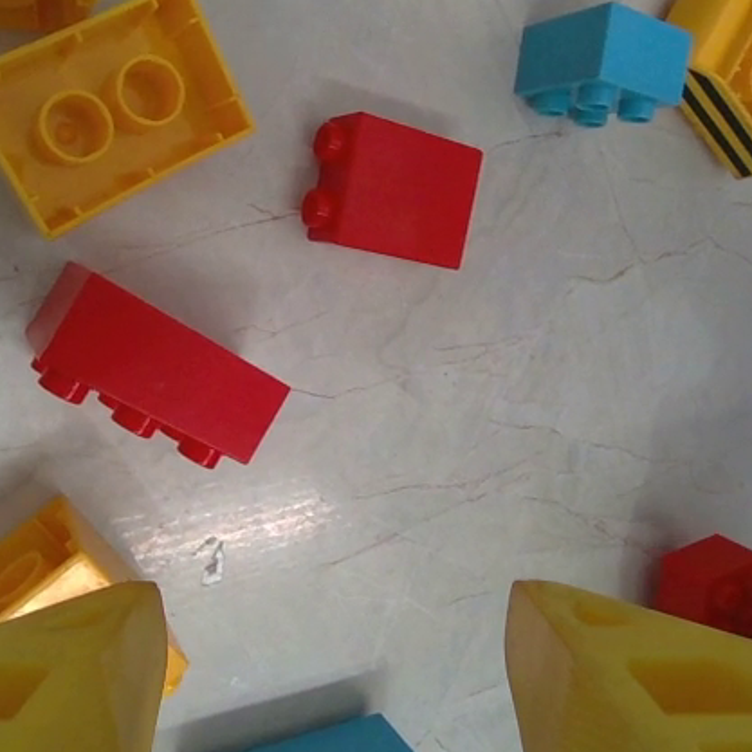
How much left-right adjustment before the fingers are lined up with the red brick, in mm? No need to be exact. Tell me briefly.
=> Looks like 33 mm left.
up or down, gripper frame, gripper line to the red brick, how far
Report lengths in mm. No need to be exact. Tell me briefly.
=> 9 mm up relative to the gripper axis.
